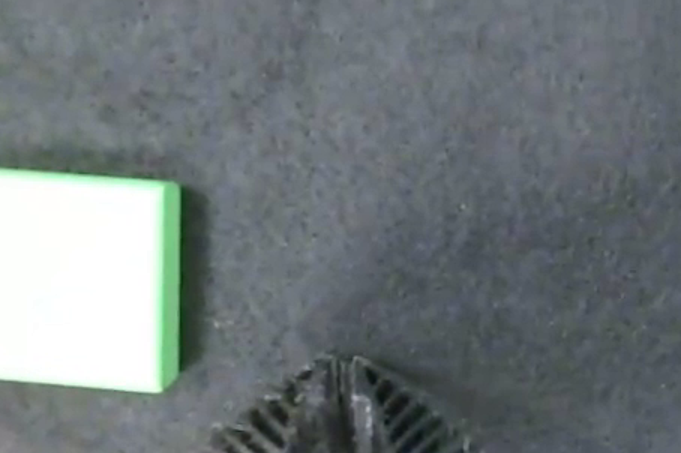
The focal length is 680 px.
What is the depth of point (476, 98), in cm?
11.4
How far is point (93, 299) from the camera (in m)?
0.11
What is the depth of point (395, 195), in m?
0.12
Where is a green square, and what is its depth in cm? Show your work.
Pixel: (66, 281)
Edges: (62, 384), (66, 173)
Span in pixels = √((66 - 62)² + (384 - 173)²) = 211 px
Physical span ≈ 3.6 cm
Distance = focal length × physical span / span in pixels = 680 × 3.6 / 211 = 11.6 cm
